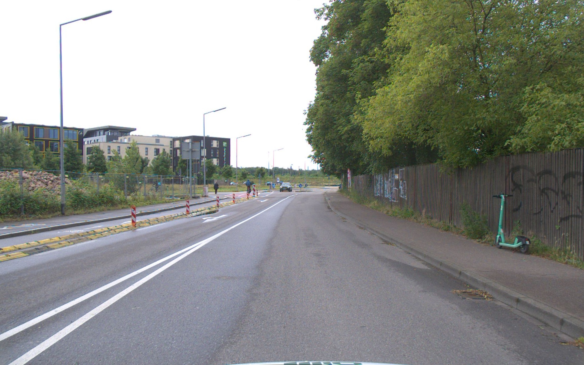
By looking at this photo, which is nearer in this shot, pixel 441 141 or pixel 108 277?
pixel 108 277

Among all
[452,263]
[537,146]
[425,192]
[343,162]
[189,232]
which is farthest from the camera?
[343,162]

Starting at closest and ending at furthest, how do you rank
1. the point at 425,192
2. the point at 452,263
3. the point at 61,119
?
the point at 452,263
the point at 425,192
the point at 61,119

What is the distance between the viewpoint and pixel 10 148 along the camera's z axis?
207 ft

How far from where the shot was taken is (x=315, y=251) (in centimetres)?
1161

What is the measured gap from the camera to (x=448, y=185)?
16.4 metres

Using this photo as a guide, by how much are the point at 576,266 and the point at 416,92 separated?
4817mm

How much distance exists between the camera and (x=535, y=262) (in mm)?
9031

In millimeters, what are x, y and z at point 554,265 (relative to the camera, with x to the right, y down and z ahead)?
(4583, 1455, 8730)

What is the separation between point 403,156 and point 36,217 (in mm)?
18850

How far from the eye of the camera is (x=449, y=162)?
1532 cm

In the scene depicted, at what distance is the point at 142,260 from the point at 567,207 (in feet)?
27.9

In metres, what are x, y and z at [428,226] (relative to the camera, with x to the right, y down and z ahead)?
(4.46, 1.50, 16.62)

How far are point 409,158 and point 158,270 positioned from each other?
20.0m

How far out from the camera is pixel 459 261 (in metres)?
9.47

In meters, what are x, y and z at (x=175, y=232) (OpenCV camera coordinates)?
(-3.94, 1.64, 15.95)

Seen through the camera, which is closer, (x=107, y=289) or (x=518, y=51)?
(x=107, y=289)

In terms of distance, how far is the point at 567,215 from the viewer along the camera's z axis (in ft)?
32.0

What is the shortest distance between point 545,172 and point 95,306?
9.08m

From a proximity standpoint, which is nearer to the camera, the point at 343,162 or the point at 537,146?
the point at 537,146

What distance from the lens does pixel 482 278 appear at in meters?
7.80

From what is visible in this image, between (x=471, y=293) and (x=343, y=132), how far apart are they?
13064mm

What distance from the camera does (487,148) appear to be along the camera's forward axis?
1311 cm
